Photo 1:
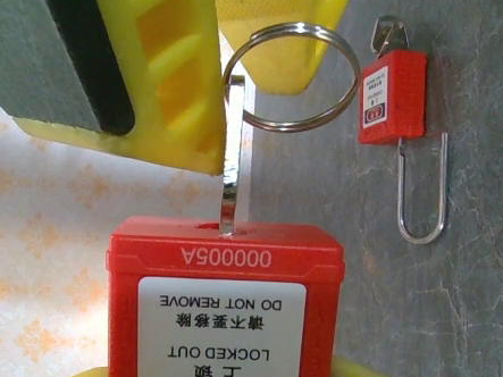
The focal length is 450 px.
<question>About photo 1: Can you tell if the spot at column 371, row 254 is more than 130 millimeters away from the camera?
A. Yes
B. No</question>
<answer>A.</answer>
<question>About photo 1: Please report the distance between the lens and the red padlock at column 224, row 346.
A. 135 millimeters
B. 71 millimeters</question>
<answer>B.</answer>
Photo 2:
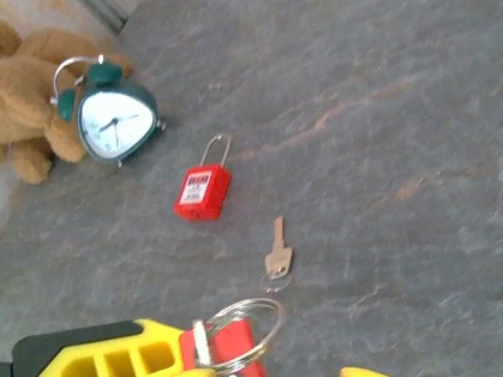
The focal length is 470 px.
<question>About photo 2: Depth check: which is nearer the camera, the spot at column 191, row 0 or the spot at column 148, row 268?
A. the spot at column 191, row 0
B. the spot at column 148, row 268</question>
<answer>B.</answer>
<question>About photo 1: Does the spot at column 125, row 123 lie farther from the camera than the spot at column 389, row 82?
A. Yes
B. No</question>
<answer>B.</answer>
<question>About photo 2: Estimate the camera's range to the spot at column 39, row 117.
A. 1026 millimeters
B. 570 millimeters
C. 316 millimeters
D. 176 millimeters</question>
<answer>B.</answer>
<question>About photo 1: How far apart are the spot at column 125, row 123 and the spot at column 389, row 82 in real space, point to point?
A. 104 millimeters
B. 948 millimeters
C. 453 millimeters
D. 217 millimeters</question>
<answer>D.</answer>
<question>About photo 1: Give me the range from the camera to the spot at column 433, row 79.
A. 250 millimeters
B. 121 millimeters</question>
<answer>A.</answer>
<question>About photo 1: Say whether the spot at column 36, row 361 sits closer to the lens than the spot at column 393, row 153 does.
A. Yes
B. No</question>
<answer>B.</answer>
